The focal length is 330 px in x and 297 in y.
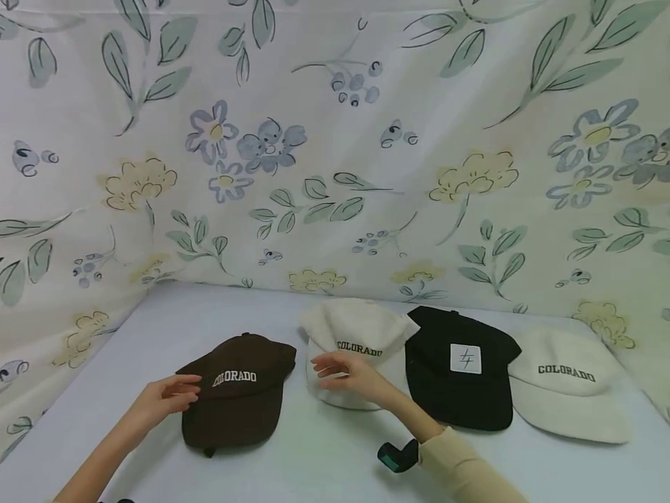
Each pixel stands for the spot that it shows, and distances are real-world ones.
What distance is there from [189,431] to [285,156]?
519 mm

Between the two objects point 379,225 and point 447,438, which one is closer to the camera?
point 447,438

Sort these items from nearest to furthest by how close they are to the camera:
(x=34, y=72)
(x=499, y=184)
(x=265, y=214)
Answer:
(x=34, y=72) → (x=499, y=184) → (x=265, y=214)

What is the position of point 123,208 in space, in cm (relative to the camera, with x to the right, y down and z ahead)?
(-37.5, -8.5, 54.1)

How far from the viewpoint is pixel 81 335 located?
21.55 inches

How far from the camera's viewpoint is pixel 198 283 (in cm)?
80.7

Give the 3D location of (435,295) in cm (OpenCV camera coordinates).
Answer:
(22.3, 11.1, 77.0)

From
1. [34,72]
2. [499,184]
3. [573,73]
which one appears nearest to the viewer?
[34,72]

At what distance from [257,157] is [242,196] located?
0.298 ft

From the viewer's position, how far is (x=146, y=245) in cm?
62.2

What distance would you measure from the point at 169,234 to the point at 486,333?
2.135 feet

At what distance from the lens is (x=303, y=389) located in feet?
1.853

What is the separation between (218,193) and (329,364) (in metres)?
0.384

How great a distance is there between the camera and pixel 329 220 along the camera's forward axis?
640mm

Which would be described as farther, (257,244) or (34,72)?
(257,244)

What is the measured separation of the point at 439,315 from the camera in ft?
2.120

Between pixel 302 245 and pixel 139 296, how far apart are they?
40.5 centimetres

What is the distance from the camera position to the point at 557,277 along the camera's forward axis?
0.711 meters

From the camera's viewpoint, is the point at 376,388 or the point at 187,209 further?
the point at 187,209

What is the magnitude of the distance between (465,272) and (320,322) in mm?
326

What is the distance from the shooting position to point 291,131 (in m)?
0.528

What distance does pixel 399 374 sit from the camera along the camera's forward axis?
602 mm

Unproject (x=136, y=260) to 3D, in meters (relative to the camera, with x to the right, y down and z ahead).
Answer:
(-0.410, 0.021, 0.634)
